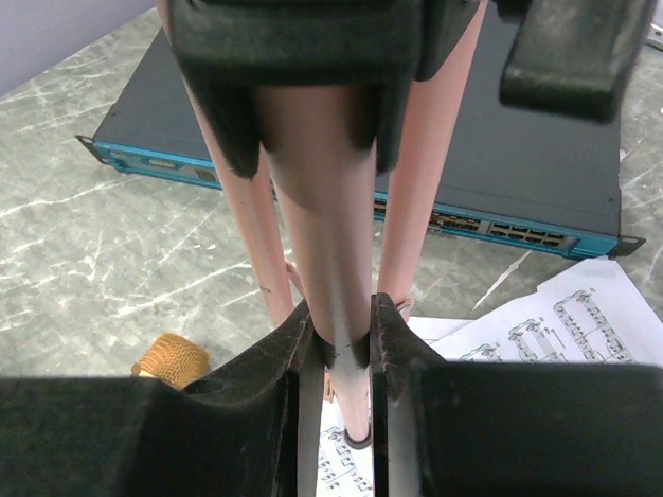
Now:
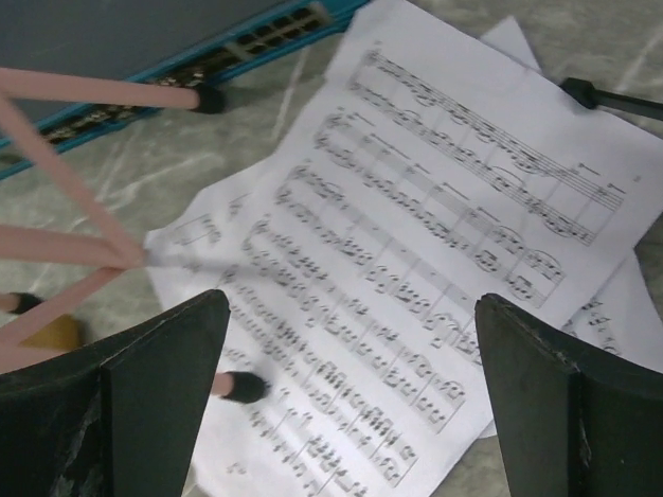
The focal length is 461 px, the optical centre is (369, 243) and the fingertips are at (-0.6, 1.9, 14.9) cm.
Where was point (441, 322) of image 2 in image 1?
out of view
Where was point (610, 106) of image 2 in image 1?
out of view
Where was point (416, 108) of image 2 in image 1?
[605, 354]
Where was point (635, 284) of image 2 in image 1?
out of view
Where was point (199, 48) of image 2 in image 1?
[467, 213]
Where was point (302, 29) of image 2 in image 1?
[543, 241]
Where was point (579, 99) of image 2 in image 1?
out of view
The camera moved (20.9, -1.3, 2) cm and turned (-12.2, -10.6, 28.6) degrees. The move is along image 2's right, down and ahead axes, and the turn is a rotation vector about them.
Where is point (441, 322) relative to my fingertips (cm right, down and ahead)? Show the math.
In image 1: out of view, so can't triangulate
Estimated depth ≈ 25.9 cm
Right of the camera = (x - centre x) × depth / focal length = (441 - 369) × 25.9 / 461 = 4.0 cm
Down from the camera = (y - centre y) × depth / focal length = (322 - 243) × 25.9 / 461 = 4.4 cm
Offset = (right, down, depth) - fingertips = (4.0, 4.4, 25.9) - (-0.6, 1.9, 14.9) = (4.6, 2.5, 11.0) cm
Between the fingers? no
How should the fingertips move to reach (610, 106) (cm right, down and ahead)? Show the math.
In image 1: out of view, so can't triangulate
Estimated depth ≈ 23.6 cm
Right of the camera ≈ 12.5 cm
Down from the camera ≈ -7.1 cm
Offset = (right, down, depth) - fingertips = (12.5, -7.1, 23.6) - (-0.6, 1.9, 14.9) = (13.1, -9.0, 8.7) cm
Between the fingers? no
